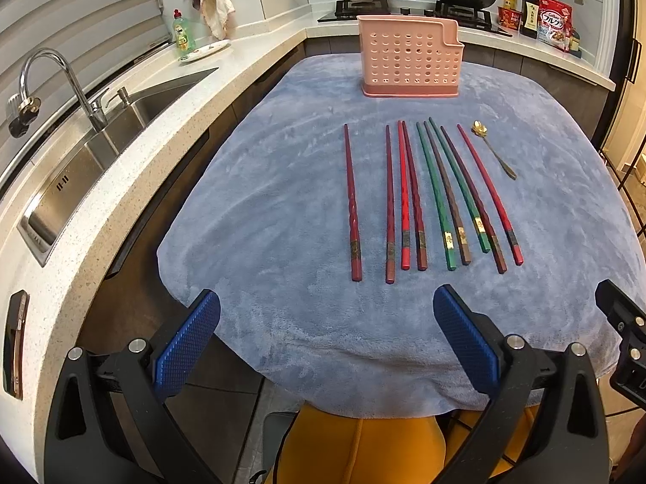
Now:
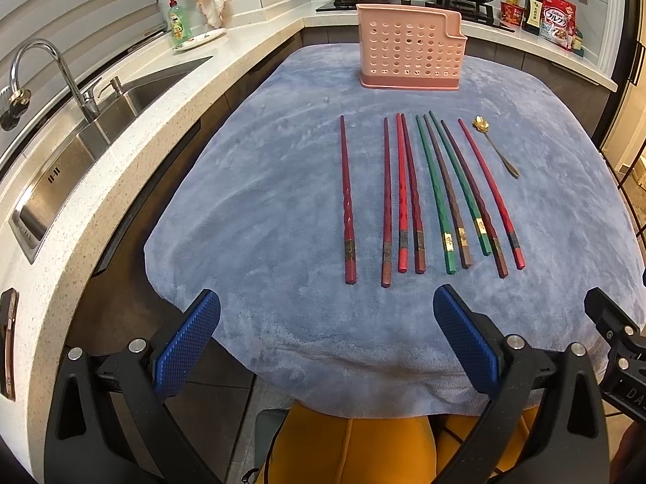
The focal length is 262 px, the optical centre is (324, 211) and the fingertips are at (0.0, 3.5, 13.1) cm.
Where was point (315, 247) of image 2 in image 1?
[323, 247]
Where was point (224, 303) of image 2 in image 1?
[237, 301]
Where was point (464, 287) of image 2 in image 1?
[464, 282]
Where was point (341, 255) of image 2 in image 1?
[347, 255]
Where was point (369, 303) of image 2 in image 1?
[374, 298]
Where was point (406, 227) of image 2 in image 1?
[408, 228]
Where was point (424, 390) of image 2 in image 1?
[431, 388]
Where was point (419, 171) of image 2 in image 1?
[420, 175]
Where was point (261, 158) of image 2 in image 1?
[270, 165]
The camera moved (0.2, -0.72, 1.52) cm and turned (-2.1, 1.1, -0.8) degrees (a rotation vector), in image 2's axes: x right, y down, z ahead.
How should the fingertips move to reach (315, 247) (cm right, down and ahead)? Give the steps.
In image 1: (323, 247)
Lens distortion: small
Without the rotation = (323, 247) rotated by (2.1, -1.1, 0.8) degrees = (318, 237)
Disparity in y = 237 - 247 = -10 px
Pixels from centre = 237 - 211 = 26 px
Depth = (focal length · move down - pixels from centre · move ahead) / disparity = (262 · (-0.72) - 26 · 1.52) / (-10) = (-188.64 - 39.52) / (-10) = -228.16 / (-10) = 22.8 cm
Right of the camera = (x - centre x) · depth / focal length = (315 - 324) · 22.8 / 262 = -0.8 cm
Down from the camera = (y - centre y) · depth / focal length = (247 - 211) · 22.8 / 262 = 3.1 cm
Offset = (right, down, depth) - fingertips = (-0.8, 3.1, 22.8) - (0.0, 3.5, 13.1) = (-0.8, -0.4, 9.7) cm
Between the fingers? no
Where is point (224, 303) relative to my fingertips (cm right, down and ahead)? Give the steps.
In image 1: (237, 301)
Lens distortion: too large to triangulate
Depth ≈ 20.9 cm
Right of the camera ≈ -8.8 cm
Down from the camera ≈ 8.1 cm
Offset = (right, down, depth) - fingertips = (-8.8, 8.1, 20.9) - (0.0, 3.5, 13.1) = (-8.8, 4.6, 7.8) cm
Between the fingers? no
